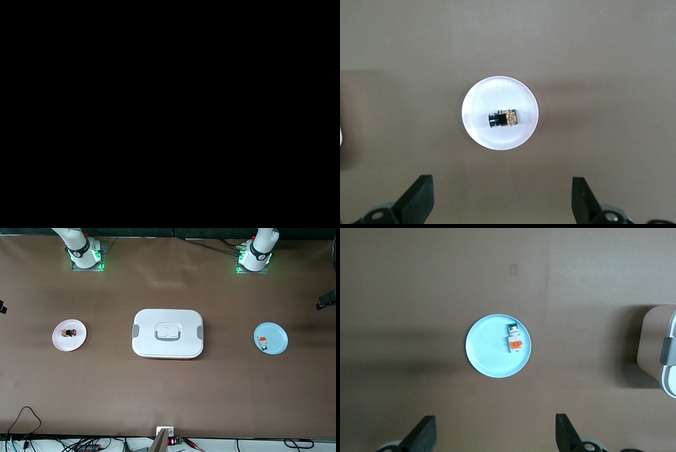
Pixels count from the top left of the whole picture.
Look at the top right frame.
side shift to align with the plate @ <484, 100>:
7 cm to the left
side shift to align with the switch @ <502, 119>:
3 cm to the left
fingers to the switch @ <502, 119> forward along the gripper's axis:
39 cm
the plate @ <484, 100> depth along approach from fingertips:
42 cm
